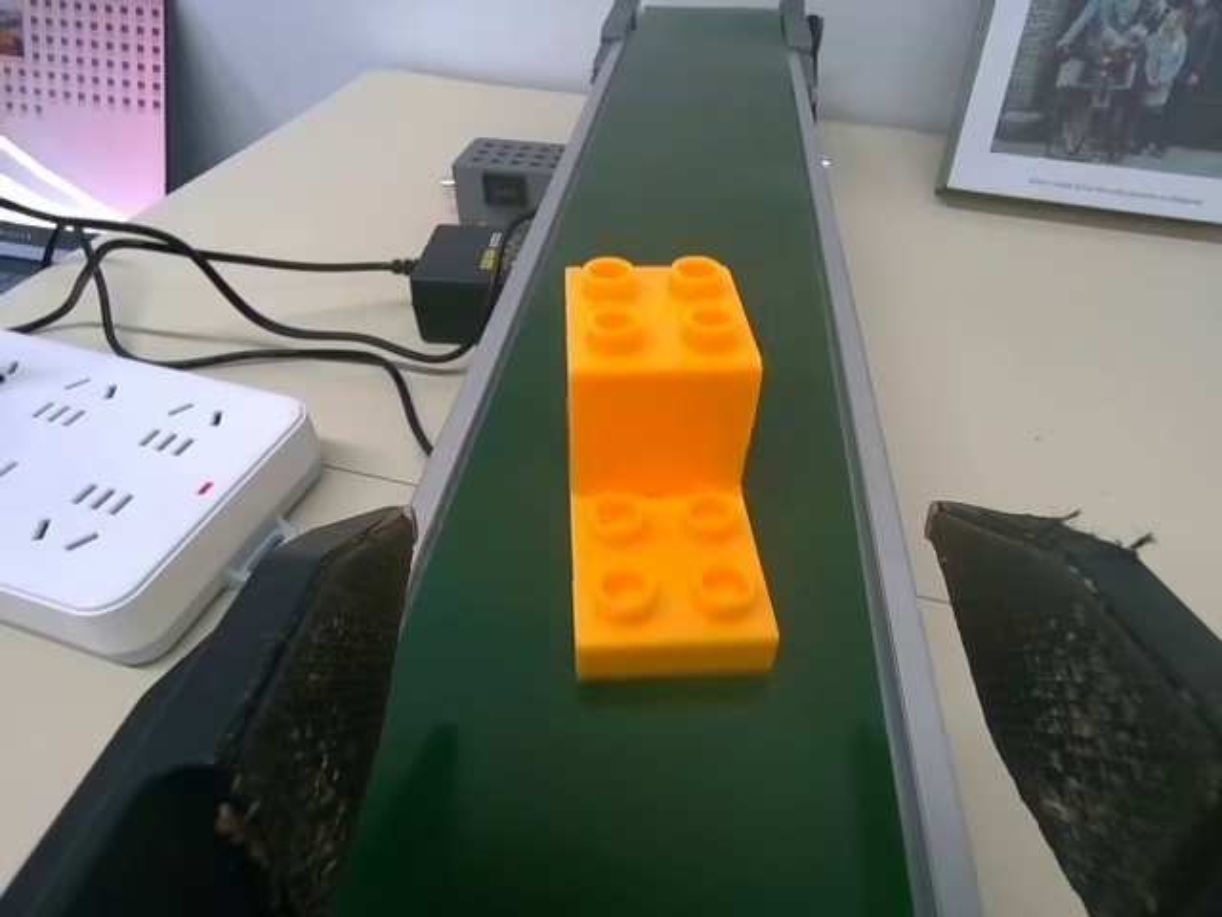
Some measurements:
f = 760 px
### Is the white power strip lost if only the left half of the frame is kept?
No

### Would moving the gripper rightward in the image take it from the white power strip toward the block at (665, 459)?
Yes

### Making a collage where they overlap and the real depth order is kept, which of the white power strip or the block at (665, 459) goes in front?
The block

